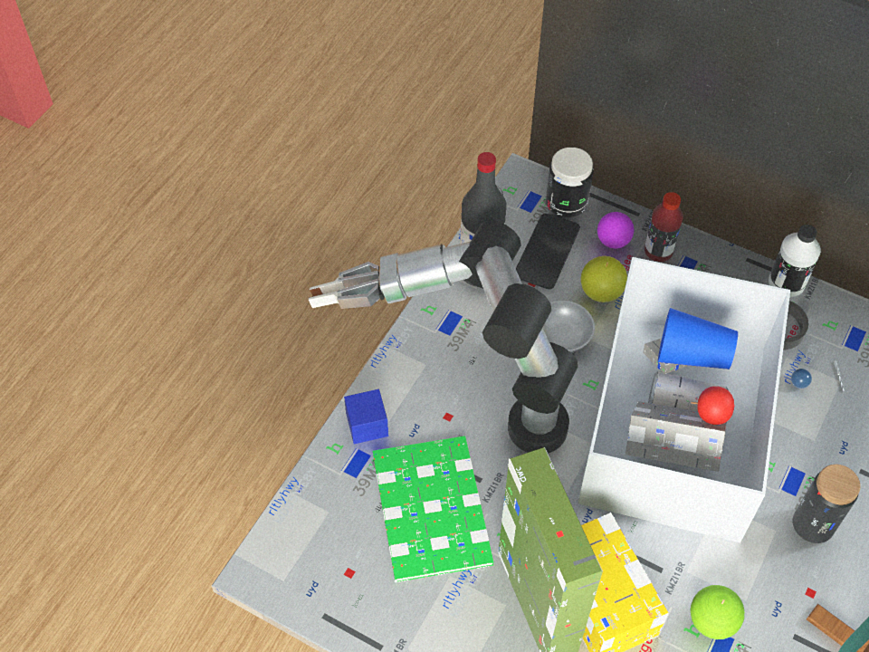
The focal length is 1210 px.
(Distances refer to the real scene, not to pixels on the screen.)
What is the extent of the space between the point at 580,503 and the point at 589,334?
12.41 inches

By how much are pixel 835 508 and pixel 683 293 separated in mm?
444

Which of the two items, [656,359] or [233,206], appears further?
[233,206]

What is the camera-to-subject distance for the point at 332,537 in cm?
190.3

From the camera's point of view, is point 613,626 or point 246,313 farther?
point 246,313

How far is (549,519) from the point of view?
5.174ft

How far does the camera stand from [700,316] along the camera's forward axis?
207.7cm

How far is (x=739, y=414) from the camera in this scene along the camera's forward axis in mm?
2026

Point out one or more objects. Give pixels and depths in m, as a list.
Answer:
- box [547,554]: 1.575 m

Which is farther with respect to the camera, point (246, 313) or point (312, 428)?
point (246, 313)

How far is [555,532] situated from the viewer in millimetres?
1567

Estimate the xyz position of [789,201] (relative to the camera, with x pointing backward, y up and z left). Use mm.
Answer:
(-2237, 231, -659)

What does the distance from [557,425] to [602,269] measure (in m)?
0.30

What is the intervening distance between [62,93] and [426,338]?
1730 mm

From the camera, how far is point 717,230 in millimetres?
2395

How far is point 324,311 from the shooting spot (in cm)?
293.8

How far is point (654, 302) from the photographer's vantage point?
2.08 m

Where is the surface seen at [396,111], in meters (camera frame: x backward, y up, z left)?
(-3.310, 0.587, 0.106)
